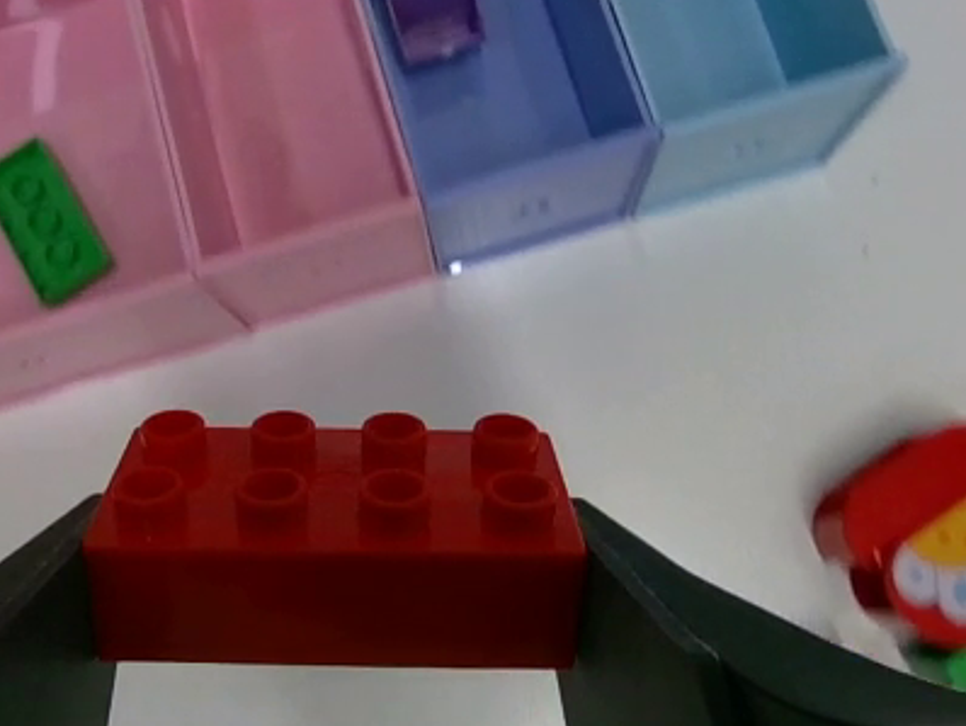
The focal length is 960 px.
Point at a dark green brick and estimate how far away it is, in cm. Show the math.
Position in the image: (57, 244)
Endpoints: (10, 243), (79, 203)
Apparent size = sqrt((79 - 10)^2 + (243 - 203)^2) = 80 px
True size: about 3.2 cm
Distance from the camera = focal length * true size / apparent size = 960 * 3.2 / 80 = 38.4 cm
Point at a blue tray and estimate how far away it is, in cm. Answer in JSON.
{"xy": [532, 139], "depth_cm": 36.6}
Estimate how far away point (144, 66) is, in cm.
31.9
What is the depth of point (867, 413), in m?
0.333
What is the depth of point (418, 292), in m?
0.365
